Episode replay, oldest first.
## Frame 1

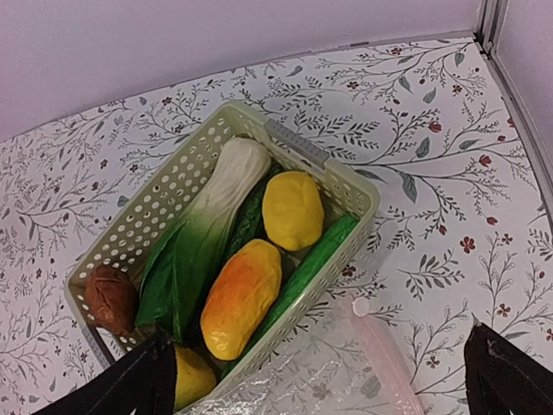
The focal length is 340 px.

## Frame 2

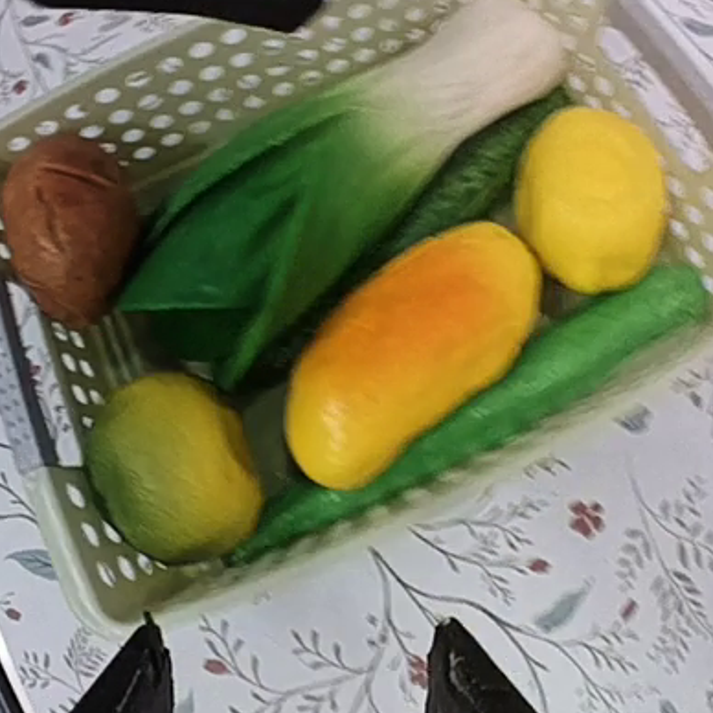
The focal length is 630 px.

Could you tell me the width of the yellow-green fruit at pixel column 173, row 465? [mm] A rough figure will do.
About 55 mm

